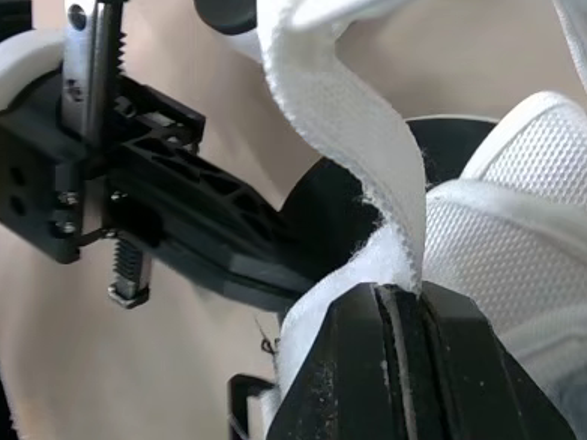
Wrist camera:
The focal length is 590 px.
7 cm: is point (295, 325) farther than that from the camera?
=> yes
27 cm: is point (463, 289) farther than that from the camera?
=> no
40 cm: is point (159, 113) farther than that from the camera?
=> no
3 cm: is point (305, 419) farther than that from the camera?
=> yes
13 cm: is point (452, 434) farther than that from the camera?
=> no
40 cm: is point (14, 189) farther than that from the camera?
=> no
